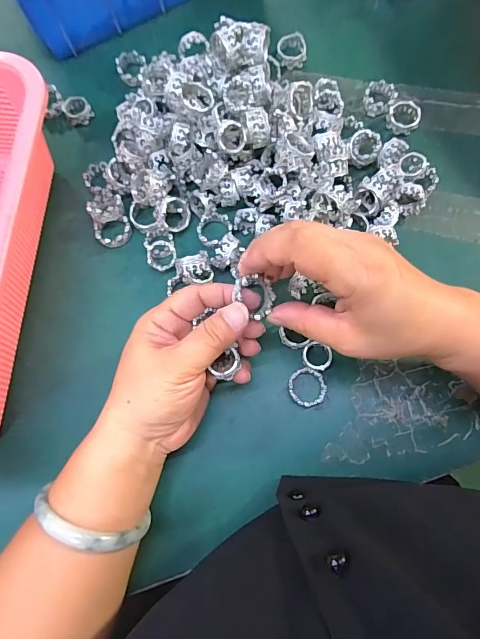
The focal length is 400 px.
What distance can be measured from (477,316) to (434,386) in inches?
3.44

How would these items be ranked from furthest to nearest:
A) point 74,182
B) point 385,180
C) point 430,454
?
point 74,182, point 385,180, point 430,454

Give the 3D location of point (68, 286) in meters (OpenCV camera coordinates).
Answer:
(-0.137, -0.026, 0.337)

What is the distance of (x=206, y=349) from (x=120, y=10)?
13.46 inches

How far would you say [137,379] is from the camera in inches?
9.21

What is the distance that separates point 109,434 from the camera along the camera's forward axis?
0.235 m

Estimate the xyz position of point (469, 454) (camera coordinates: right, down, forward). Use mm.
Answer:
(170, 100, 281)

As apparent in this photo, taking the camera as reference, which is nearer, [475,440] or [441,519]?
[441,519]

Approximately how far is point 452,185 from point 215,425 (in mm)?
279

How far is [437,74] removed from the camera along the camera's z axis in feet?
1.189

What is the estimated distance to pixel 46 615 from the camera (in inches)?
8.56

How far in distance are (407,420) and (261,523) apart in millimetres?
134

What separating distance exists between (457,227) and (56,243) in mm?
333

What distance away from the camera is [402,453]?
0.284 metres

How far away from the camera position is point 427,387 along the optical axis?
11.56 inches

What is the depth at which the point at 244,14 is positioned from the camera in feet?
1.329

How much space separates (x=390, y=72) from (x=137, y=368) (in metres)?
0.346

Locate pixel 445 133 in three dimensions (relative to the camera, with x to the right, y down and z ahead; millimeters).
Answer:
(182, -164, 348)

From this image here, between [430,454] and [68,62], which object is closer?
[430,454]

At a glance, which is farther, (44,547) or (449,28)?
(449,28)

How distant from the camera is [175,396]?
0.228m

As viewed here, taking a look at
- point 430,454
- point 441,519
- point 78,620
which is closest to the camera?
point 441,519

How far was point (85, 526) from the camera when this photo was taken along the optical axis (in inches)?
8.90
